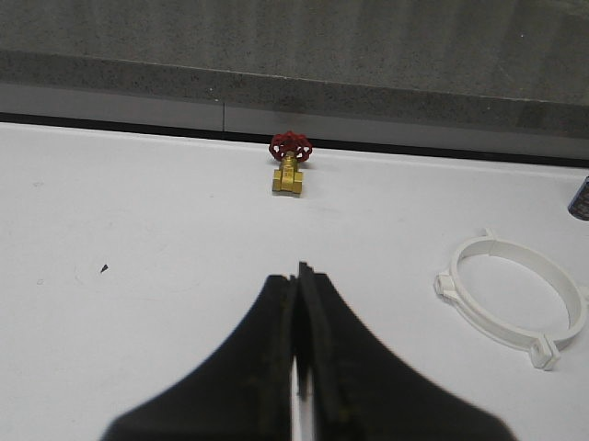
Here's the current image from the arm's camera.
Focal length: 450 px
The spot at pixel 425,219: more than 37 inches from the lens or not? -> no
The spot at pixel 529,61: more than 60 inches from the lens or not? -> no
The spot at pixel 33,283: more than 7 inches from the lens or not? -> yes
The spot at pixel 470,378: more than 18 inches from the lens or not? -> no
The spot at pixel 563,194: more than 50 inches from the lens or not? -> no
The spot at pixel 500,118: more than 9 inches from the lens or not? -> yes
